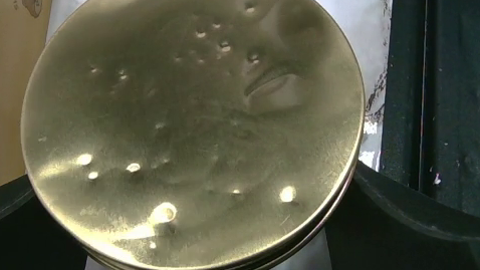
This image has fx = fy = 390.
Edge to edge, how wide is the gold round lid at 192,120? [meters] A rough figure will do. 0.08 m wide.
